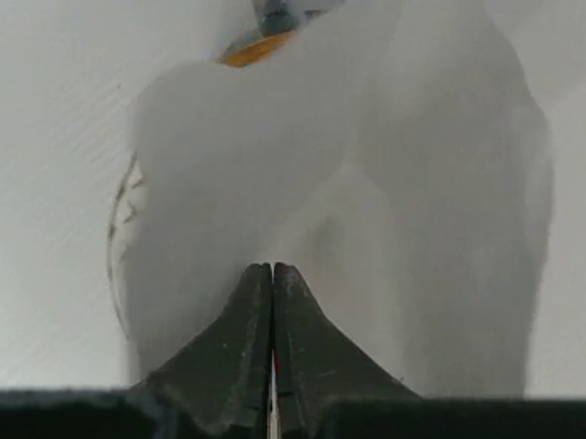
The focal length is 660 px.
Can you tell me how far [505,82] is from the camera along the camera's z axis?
0.286m

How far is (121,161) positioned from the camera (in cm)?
30.3

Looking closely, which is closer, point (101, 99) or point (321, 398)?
point (321, 398)

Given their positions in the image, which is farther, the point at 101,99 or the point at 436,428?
the point at 101,99

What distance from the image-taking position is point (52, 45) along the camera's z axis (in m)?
0.288

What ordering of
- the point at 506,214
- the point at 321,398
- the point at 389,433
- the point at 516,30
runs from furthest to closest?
the point at 506,214 > the point at 516,30 > the point at 321,398 > the point at 389,433

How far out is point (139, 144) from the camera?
0.296m

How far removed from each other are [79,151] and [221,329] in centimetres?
22.6

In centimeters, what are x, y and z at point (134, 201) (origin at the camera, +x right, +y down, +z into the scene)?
(-7.5, -0.9, 30.7)

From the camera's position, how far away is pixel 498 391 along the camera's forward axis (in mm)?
321

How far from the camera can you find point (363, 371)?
85 mm

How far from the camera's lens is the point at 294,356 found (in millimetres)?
90

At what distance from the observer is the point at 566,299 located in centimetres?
31.6

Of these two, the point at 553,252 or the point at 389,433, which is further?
the point at 553,252

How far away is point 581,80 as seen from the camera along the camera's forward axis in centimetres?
28.5

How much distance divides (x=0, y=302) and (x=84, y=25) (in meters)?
0.147

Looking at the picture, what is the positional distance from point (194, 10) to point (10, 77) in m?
0.091

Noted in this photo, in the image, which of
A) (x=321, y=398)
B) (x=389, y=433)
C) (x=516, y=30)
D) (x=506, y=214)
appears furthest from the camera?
(x=506, y=214)

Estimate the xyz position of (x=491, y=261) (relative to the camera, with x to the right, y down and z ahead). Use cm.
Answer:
(9.2, 1.9, 30.4)

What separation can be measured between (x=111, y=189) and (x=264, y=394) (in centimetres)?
24.4

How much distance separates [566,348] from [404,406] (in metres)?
0.321

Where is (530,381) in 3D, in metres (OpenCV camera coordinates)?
(0.118, 0.081, 0.329)

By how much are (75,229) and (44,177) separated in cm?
2.9
